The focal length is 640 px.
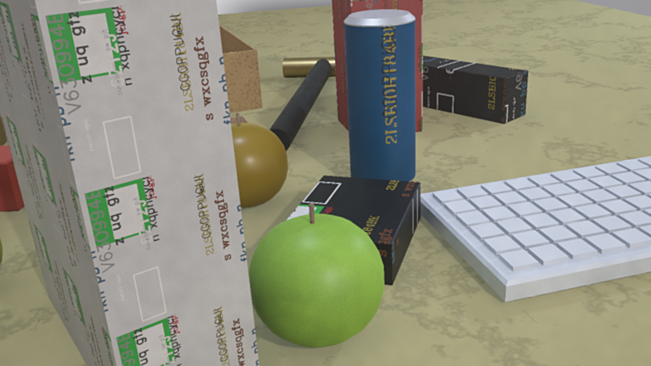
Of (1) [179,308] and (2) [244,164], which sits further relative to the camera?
(2) [244,164]

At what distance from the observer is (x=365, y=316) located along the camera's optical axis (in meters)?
0.311

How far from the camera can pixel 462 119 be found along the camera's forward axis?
667 millimetres

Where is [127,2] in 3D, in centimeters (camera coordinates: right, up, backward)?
(-6.6, 6.0, -21.4)

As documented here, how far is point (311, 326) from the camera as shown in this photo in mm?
300

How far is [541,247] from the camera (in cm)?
37.8

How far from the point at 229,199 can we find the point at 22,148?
0.121m

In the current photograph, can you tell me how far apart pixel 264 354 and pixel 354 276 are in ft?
0.221

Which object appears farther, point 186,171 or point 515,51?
point 515,51

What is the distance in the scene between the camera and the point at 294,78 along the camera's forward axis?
0.877m

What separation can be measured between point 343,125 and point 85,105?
0.462 meters

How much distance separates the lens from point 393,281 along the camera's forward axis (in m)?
0.380

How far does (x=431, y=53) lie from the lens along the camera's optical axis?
0.975 metres

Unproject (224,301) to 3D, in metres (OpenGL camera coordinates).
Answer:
(-0.043, -0.050, -0.273)

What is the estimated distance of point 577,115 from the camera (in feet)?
2.161

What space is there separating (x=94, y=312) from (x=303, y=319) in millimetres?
92

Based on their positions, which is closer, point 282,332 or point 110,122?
point 110,122
